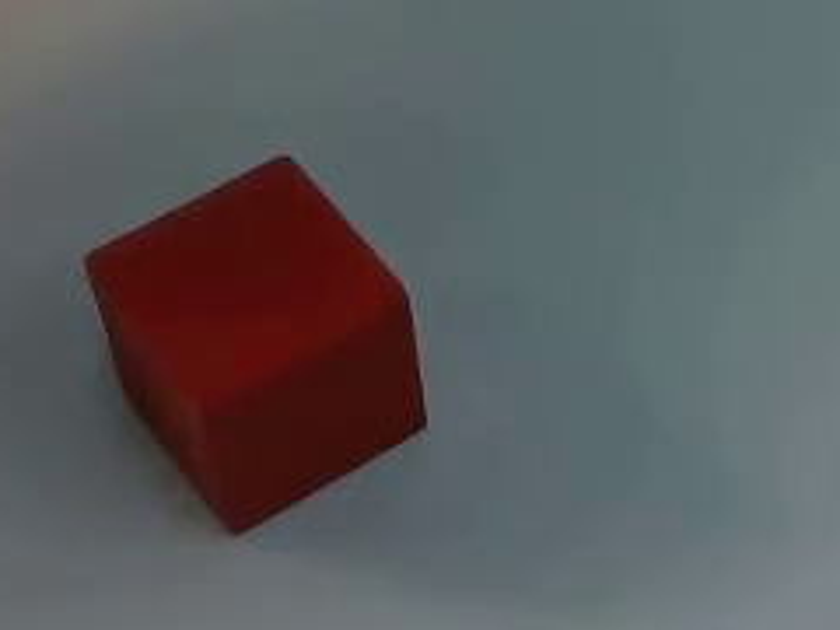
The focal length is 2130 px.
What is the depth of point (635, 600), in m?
0.44
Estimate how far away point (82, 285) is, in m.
0.49
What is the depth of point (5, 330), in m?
0.48
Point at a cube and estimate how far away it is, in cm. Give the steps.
Position in the image: (260, 337)
Endpoints: (194, 202), (338, 482)
Apparent size = √((338 − 194)² + (482 − 202)²) = 315 px
Real size ≈ 6.7 cm
Distance from the camera = focal length × real size / apparent size = 2130 × 6.7 / 315 = 45.3 cm
